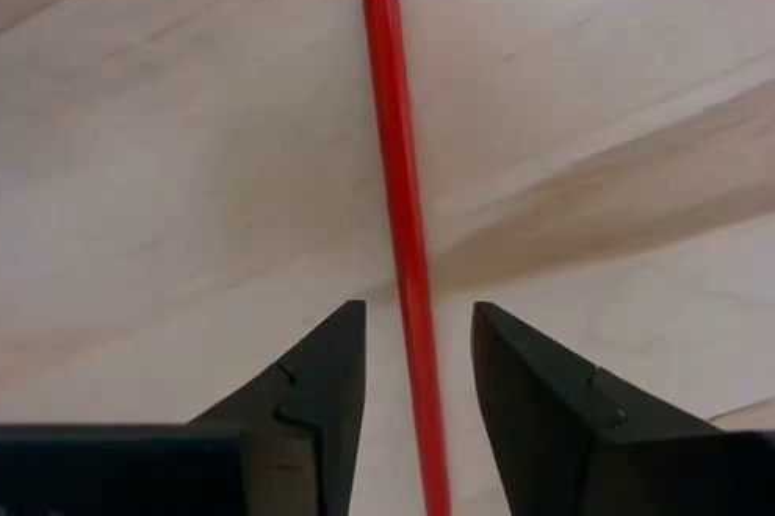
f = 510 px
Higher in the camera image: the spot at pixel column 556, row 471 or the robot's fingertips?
The robot's fingertips
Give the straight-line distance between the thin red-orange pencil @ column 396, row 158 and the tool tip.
About 4 cm
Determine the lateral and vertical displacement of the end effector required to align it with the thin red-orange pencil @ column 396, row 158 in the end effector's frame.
Left 1 cm, up 3 cm
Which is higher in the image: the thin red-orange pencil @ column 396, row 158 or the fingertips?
The thin red-orange pencil @ column 396, row 158
